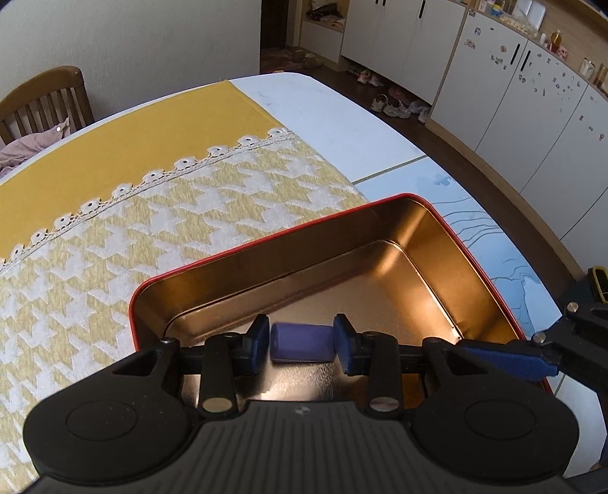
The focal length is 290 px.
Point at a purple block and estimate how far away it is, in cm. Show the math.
Position in the image: (294, 342)
Edges: (302, 323), (302, 362)
Size in pixels = 362 − 323 = 39 px
Actual size ≈ 2.1 cm
Depth = focal length × actual size / size in pixels = 290 × 2.1 / 39 = 15.6 cm
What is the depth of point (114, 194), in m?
0.23
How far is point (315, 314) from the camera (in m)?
0.18
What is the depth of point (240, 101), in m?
0.33
